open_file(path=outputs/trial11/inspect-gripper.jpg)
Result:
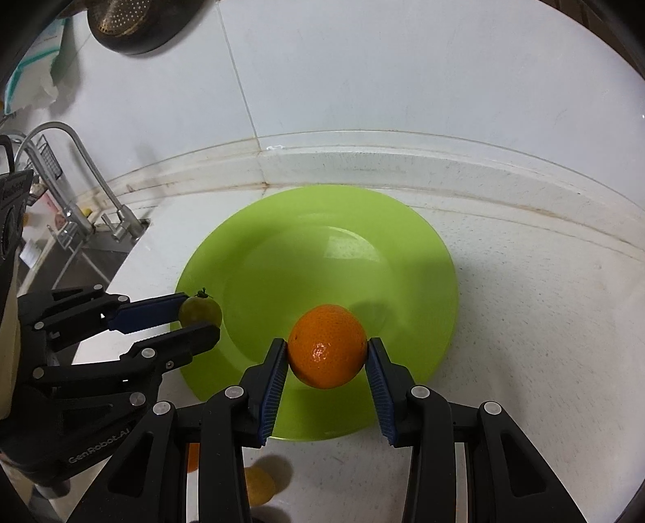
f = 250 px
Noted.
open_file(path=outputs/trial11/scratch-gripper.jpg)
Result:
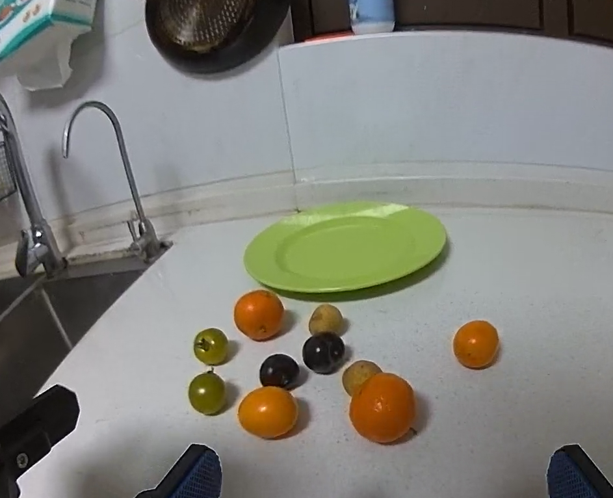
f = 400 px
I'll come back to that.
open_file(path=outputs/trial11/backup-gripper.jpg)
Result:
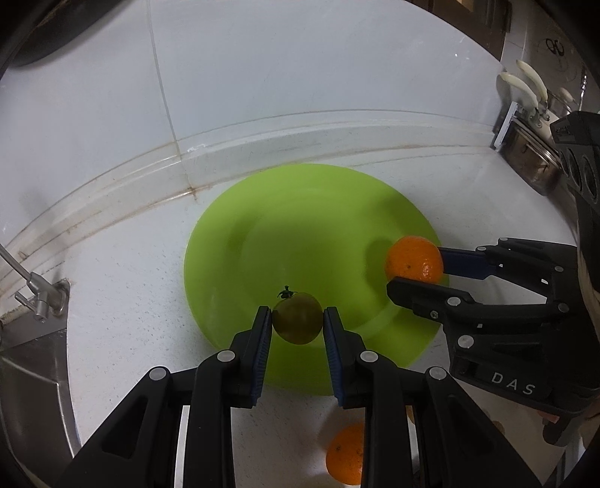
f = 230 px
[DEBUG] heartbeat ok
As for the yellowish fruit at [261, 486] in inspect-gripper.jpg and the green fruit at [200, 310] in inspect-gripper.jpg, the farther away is the green fruit.
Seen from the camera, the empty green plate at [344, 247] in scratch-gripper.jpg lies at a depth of 17.7 inches.
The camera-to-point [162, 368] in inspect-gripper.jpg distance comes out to 3.6 inches.
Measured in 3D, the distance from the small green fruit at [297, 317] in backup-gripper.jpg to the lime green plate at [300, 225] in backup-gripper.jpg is 4.5 inches.
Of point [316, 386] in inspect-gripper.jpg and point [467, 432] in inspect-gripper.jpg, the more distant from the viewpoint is point [316, 386] in inspect-gripper.jpg.
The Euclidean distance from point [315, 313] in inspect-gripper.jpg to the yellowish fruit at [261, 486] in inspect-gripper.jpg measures 4.0 inches.
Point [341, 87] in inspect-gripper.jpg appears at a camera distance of 7.9 inches.
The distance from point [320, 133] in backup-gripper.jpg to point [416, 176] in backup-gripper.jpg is 5.7 inches.
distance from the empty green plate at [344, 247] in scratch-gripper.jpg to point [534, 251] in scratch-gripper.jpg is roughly 8.4 inches
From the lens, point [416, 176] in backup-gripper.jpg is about 10.9 inches away.
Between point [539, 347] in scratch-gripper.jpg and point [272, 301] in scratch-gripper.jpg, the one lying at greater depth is point [272, 301] in scratch-gripper.jpg.
